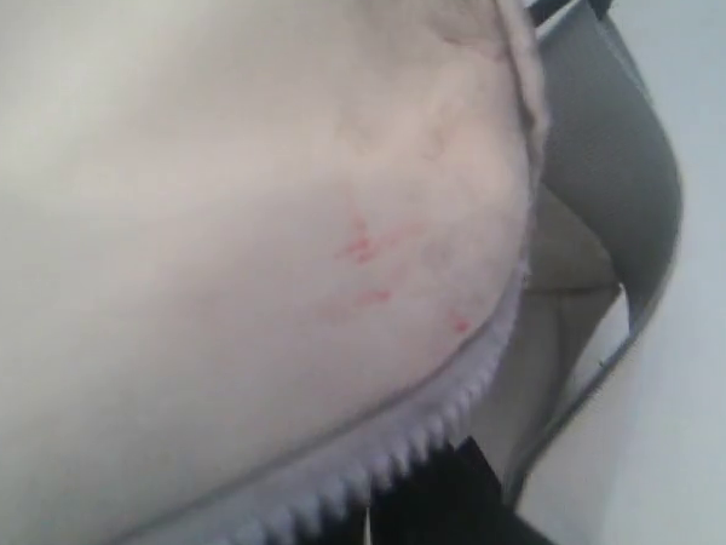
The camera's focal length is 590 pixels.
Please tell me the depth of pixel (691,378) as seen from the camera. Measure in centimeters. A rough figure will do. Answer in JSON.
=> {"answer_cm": 21}
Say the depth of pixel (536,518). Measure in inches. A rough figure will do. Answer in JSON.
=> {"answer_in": 7}
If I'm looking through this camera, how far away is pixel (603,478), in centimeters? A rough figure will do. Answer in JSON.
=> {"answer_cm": 19}
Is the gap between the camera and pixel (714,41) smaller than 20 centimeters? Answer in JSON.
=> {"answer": false}
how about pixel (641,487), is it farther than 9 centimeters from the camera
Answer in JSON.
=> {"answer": true}
